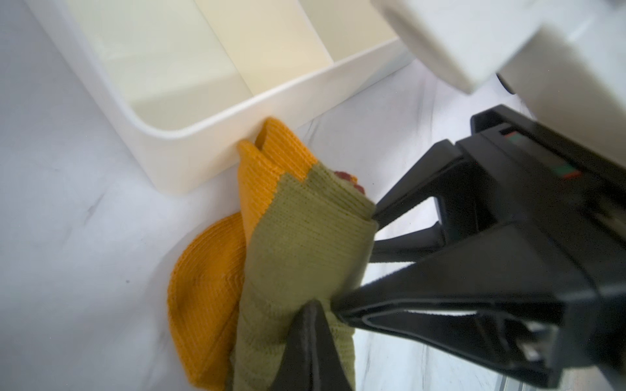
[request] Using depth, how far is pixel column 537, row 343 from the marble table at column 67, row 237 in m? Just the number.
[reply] 0.176
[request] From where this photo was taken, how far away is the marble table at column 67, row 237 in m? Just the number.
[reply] 0.087
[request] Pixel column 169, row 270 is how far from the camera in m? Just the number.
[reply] 0.101
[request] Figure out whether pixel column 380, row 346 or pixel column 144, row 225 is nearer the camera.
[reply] pixel column 144, row 225
